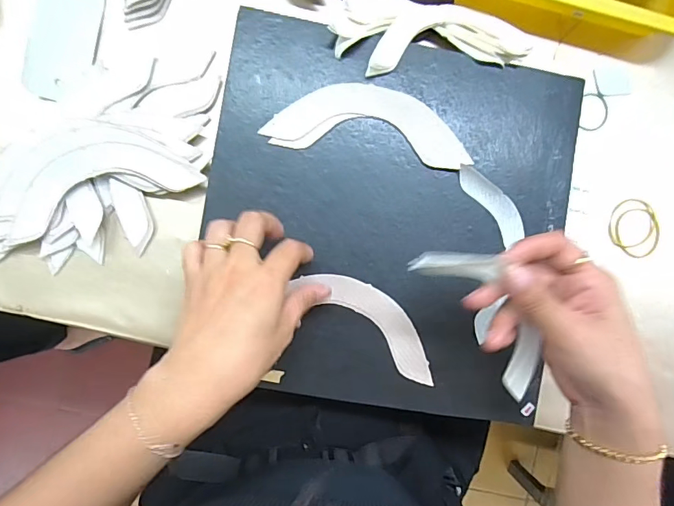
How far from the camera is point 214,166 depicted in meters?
0.369

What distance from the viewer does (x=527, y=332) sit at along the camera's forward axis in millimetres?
305

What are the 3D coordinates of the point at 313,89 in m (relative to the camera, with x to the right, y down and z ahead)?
(-0.019, -0.134, 0.376)

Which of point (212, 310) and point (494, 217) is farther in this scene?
point (494, 217)

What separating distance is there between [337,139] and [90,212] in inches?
8.47

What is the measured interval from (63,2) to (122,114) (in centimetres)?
10.6

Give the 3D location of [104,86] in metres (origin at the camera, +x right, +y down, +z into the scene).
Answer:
(-0.195, -0.139, 0.383)

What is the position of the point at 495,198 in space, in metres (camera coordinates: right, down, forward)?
(0.134, -0.046, 0.378)

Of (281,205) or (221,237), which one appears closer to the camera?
(221,237)

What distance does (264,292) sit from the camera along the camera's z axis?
28.3 centimetres

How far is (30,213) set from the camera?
0.366 metres

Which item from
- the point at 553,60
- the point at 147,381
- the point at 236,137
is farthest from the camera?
the point at 553,60

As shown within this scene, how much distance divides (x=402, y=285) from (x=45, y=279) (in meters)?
0.301

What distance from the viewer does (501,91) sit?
0.384 metres

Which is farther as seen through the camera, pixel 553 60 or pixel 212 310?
pixel 553 60

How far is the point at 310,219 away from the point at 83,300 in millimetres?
206

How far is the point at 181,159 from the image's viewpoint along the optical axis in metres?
0.371

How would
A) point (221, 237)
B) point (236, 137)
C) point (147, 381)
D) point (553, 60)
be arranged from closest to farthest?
point (147, 381)
point (221, 237)
point (236, 137)
point (553, 60)

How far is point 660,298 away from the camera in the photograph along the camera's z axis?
0.413 metres

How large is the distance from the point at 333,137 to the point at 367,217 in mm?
72

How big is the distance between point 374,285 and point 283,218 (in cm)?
9.4

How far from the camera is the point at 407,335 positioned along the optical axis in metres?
0.376

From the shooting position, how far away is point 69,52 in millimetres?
381
